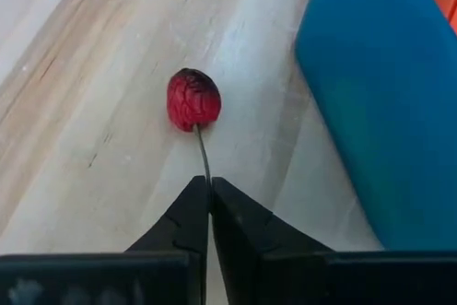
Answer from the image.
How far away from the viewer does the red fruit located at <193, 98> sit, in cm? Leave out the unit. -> 11.2
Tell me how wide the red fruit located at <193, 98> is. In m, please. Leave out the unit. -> 0.021
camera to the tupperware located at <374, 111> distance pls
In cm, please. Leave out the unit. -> 9.3
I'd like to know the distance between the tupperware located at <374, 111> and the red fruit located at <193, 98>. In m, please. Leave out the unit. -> 0.060
